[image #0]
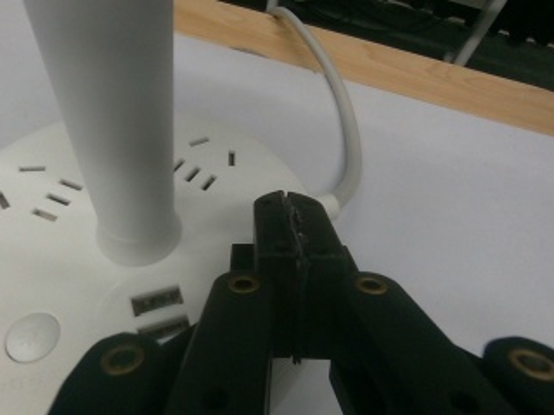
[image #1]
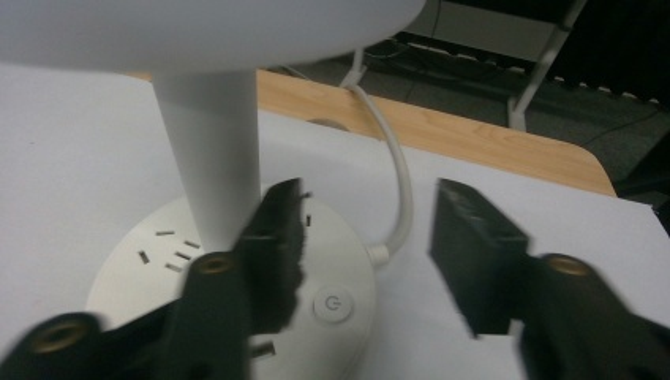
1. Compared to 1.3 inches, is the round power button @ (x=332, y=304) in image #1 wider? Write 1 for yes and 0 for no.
0
